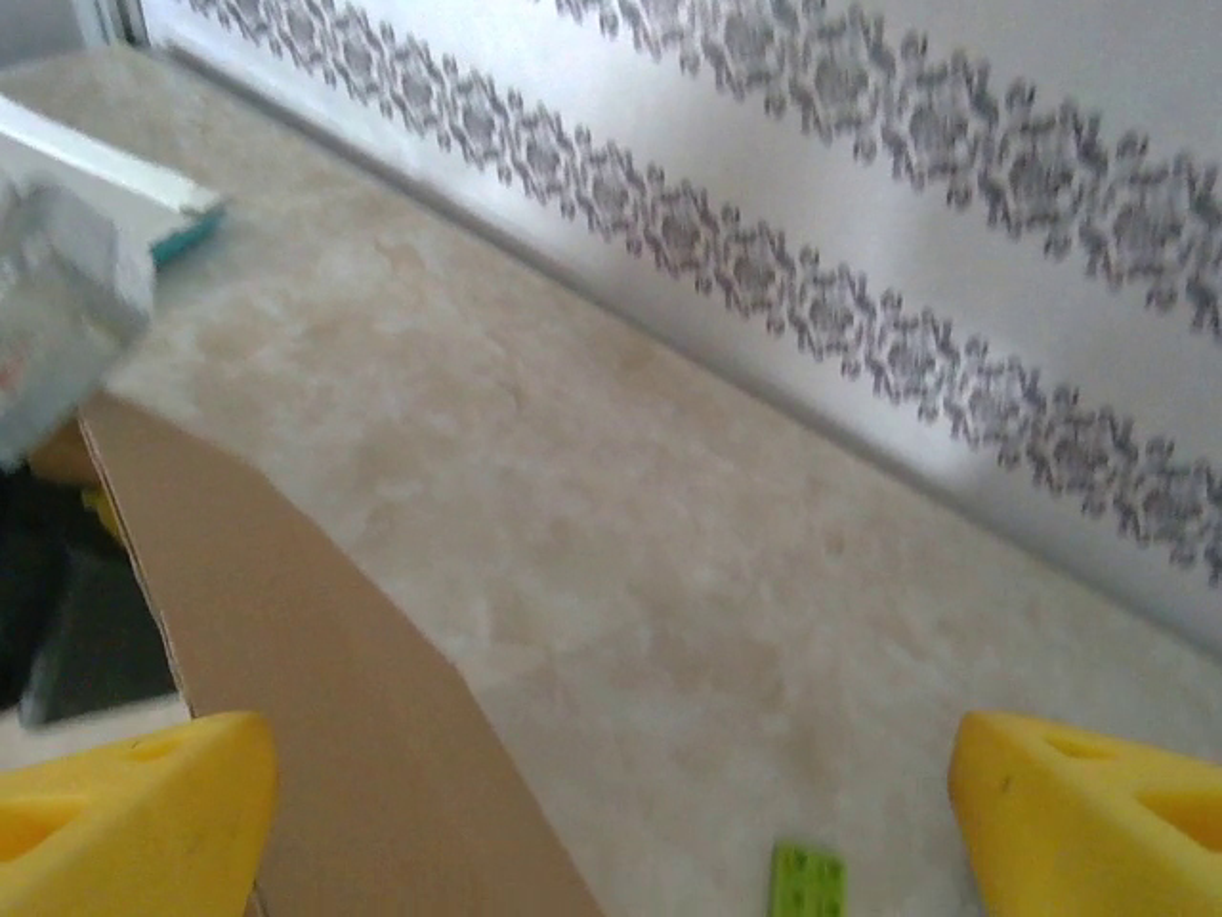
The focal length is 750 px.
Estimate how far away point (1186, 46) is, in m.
0.337
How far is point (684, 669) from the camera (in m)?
0.393
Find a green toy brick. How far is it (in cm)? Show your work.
Location: (808, 877)
Opposite edges: (772, 879), (844, 879)
Apparent size = 844 - 772 = 72 px
True size ≈ 3.2 cm
Depth = focal length · true size / apparent size = 750 · 3.2 / 72 = 33.3 cm
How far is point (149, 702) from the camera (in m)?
0.196
